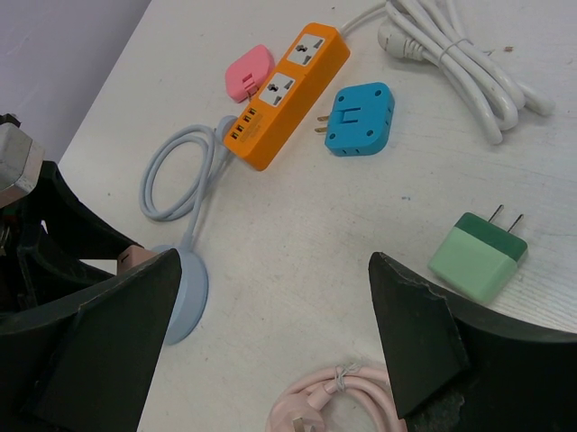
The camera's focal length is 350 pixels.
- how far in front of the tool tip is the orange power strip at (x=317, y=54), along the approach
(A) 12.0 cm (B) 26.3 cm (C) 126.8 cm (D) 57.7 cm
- B
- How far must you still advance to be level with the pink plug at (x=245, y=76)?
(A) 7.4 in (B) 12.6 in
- B
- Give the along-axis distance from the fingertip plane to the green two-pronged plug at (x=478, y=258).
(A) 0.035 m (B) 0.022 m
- A
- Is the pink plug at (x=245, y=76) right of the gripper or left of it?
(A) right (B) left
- B
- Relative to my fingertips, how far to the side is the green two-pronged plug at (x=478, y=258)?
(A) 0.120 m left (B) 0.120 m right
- B
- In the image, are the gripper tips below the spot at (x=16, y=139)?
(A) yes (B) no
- A
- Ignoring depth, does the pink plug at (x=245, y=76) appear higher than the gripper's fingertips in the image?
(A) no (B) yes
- B
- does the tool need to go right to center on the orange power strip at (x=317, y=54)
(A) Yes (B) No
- A
